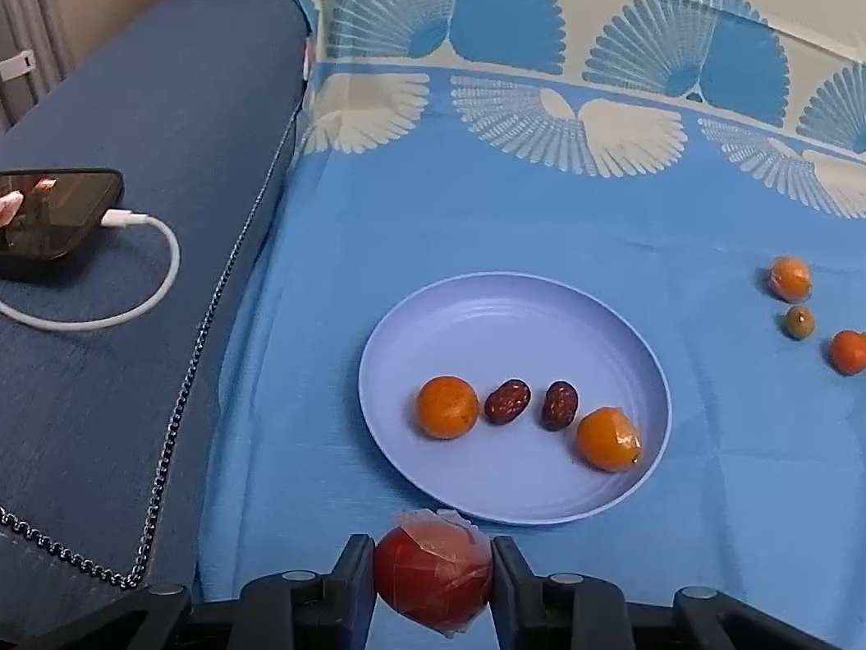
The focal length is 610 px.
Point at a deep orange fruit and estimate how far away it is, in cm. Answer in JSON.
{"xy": [446, 403], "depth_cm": 36.1}
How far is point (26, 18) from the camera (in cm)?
63.3
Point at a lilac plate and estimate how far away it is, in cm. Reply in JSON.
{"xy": [487, 329], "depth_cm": 42.7}
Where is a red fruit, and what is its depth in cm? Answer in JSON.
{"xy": [433, 566], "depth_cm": 12.9}
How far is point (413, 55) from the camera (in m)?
0.60
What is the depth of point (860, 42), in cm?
54.2
